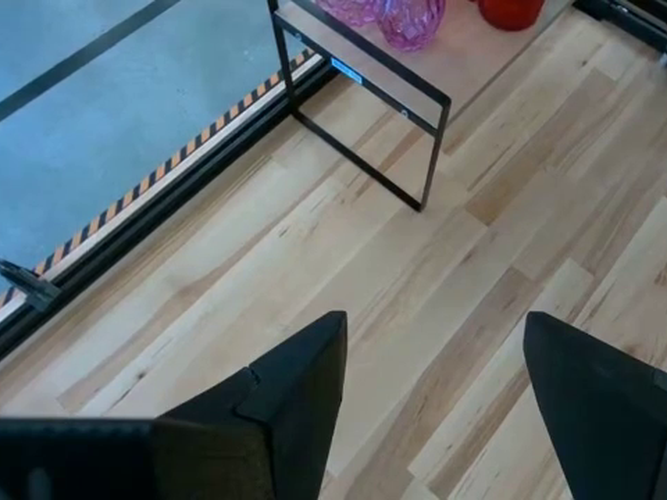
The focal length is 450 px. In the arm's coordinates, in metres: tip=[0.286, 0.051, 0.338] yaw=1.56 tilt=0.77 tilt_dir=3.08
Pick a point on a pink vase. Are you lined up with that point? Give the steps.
Pink vase: at (409, 21)
Spot straight below the gripper: (396, 424)
Offset right in the picture ~ 0.004 m
Offset up in the picture ~ 0.307 m
Picture right, in the arm's axes = (cos(yaw), sin(yaw)) = (cos(1.56), sin(1.56)) = (0.011, 1.000)
Picture up, in the arm's axes = (-sin(yaw), cos(yaw)) = (-1.000, 0.011)
Move = offset right * picture right + offset up * picture up = 0.004 * (0.011, 1.000) + 0.307 * (-1.000, 0.011) = (-0.307, 0.007) m
Goal = tip + move = (0.286, 0.051) + (-0.307, 0.007) = (-0.021, 0.058) m
Distance to move = sqrt((-0.307)**2 + 0.007**2) = 0.307 m
Lined up (within 0.02 m)? 0.307 >= 0.02, so no
